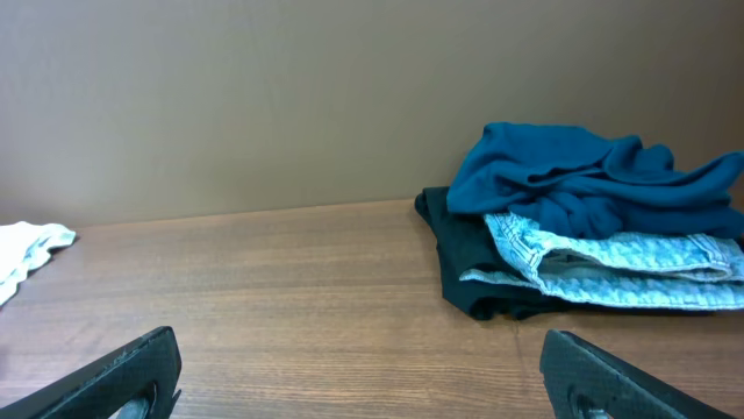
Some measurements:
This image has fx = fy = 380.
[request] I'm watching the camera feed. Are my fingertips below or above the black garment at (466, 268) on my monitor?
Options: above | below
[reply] below
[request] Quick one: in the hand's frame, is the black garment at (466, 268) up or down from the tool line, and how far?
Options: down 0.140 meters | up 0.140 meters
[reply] down 0.140 meters
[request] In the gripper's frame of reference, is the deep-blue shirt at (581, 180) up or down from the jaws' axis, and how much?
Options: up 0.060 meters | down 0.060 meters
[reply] down 0.060 meters
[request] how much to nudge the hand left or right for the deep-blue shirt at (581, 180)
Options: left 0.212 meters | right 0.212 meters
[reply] right 0.212 meters
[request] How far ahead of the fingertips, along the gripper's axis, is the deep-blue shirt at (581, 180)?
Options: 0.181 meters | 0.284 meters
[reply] 0.284 meters
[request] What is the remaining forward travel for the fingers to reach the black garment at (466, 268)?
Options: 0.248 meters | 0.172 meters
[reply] 0.248 meters
